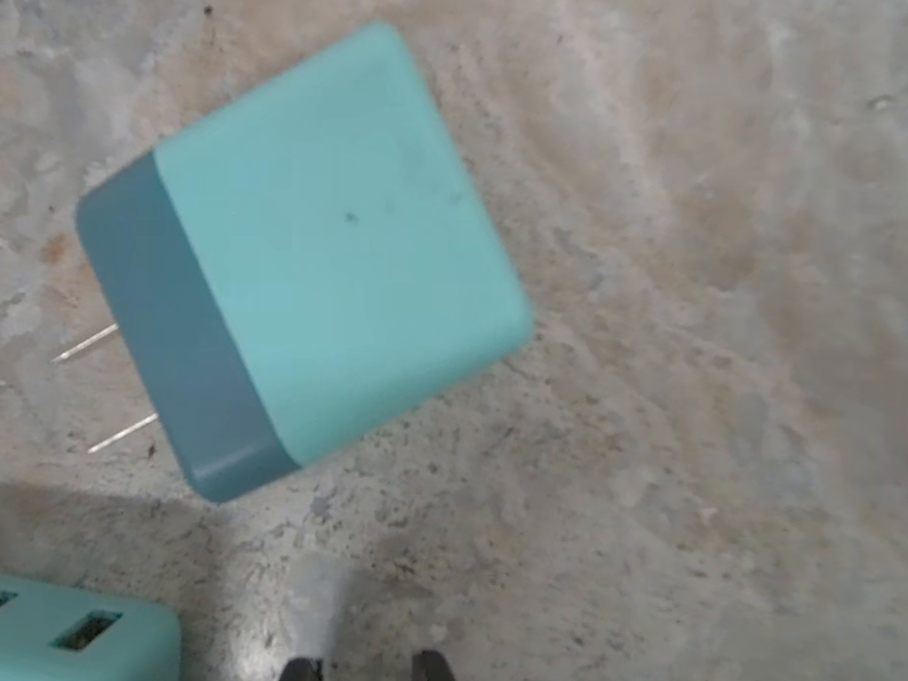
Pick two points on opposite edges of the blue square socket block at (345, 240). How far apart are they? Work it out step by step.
Actual span ~ 4.8 cm
Edges: (129, 349), (470, 179)
Span in pixels = sqrt((470 - 129)**2 + (349 - 179)**2) = 381 px
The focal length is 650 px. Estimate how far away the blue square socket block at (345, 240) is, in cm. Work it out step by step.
Depth = focal length * actual span / span in pixels = 650 * 4.8 / 381 = 8.2 cm
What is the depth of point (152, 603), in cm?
11.2
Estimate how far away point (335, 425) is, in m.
0.081
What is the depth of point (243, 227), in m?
0.082
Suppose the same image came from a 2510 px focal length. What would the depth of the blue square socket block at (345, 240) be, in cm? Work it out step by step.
Depth = focal length * actual span / span in pixels = 2510 * 4.8 / 381 = 31.6 cm
